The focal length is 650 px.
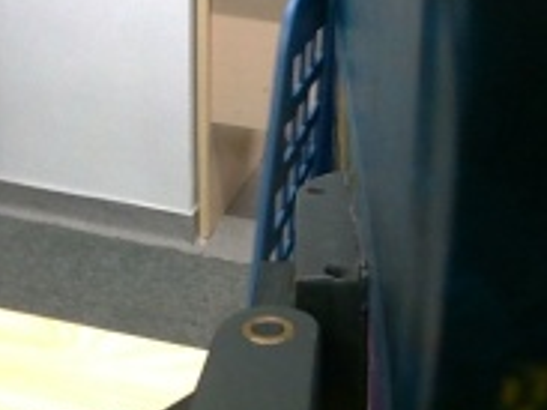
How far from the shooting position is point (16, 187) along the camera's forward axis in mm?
1722

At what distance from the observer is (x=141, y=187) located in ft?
5.386

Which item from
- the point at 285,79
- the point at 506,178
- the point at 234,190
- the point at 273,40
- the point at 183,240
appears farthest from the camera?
the point at 234,190

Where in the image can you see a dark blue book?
[527, 202]

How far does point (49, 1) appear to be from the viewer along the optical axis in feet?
4.795

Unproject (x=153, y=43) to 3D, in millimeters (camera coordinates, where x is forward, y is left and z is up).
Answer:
(1451, 262, 359)

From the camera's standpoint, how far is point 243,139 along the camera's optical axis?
6.053 feet

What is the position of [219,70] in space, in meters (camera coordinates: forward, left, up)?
(1.469, 0.118, 0.304)

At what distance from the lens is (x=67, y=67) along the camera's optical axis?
152.9 centimetres

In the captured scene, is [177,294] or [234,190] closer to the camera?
[177,294]

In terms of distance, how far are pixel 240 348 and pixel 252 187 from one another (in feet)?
6.134

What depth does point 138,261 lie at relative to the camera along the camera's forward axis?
1.581 m

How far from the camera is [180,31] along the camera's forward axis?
56.03 inches

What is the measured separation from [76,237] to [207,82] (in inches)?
20.77

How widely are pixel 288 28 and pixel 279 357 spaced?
0.121 metres

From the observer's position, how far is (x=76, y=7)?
4.770 ft

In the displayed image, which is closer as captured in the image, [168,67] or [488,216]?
[488,216]

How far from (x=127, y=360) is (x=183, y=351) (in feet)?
0.122
